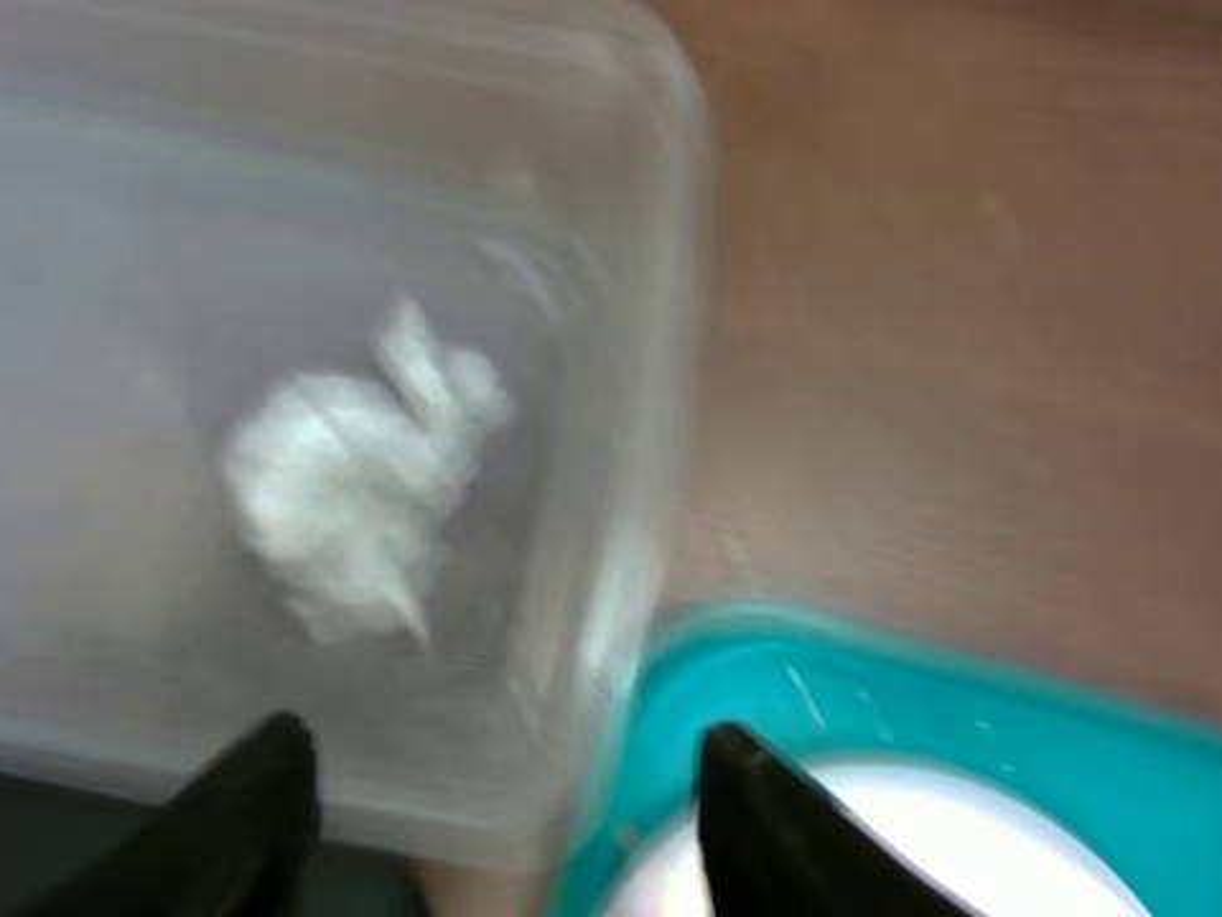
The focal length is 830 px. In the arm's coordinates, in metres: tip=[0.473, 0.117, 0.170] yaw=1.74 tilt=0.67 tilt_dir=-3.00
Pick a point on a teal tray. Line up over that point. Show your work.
Teal tray: at (1187, 801)
Where the gripper would land: (494, 685)
Error right in the picture ≈ 0.218 m
Error up in the picture ≈ -0.034 m
Picture right, in the arm's axes = (cos(yaw), sin(yaw)) = (cos(1.74), sin(1.74)) = (-0.168, 0.986)
Picture up, in the arm's axes = (-sin(yaw), cos(yaw)) = (-0.986, -0.168)
Move = error right × picture right + error up × picture up = 0.218 × (-0.168, 0.986) + (-0.034) × (-0.986, -0.168) = (-0.003, 0.221) m
New position = tip + move = (0.473, 0.117) + (-0.003, 0.221) = (0.470, 0.338) m
Length of the move = √((-0.003)² + 0.221²) = 0.221 m
Lined up before moving (within 0.02 m)? 0.221 ≥ 0.02, so no
